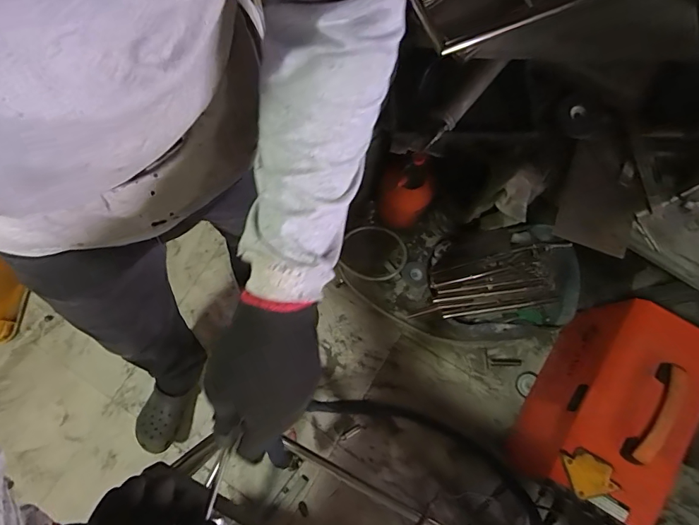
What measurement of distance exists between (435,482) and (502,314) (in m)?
0.491

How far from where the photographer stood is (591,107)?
0.991 metres

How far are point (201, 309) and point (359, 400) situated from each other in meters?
0.545

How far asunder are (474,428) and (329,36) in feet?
3.841

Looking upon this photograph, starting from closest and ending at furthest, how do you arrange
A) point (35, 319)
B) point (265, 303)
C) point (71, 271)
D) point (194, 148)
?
point (265, 303) < point (194, 148) < point (71, 271) < point (35, 319)

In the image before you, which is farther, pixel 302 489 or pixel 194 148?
pixel 302 489

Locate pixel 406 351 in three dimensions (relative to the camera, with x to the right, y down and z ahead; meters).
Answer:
(0.168, 0.268, 1.324)

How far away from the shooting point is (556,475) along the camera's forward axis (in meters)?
0.887

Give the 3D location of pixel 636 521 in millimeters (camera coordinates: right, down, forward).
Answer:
(542, 490, 854)

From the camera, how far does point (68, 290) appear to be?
512mm

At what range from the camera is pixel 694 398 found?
2.906 ft

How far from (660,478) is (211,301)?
1142mm

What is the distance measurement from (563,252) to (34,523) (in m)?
1.231

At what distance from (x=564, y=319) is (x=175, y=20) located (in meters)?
1.151

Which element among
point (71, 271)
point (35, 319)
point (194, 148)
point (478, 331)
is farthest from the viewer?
point (35, 319)

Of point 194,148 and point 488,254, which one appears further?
point 488,254

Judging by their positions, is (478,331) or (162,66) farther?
(478,331)

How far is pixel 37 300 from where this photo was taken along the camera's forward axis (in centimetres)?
131.7

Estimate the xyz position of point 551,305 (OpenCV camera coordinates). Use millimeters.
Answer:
(533, 115, 1187)

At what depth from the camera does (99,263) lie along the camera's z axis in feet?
1.609

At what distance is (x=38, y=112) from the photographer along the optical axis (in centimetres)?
21.1

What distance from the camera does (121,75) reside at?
0.248 meters

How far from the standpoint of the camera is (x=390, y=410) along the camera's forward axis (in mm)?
1275
